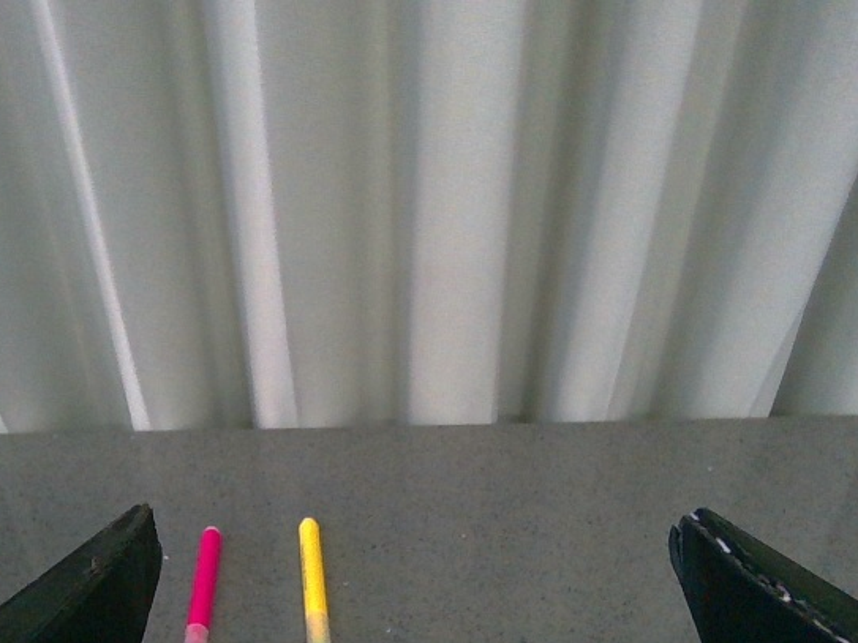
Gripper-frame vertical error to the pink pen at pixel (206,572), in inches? Move 11.2in down.
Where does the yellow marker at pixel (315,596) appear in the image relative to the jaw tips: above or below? The yellow marker at pixel (315,596) appears below the jaw tips in the image.
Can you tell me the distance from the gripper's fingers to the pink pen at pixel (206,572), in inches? 15.9in in a straight line.
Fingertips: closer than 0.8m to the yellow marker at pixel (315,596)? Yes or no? yes
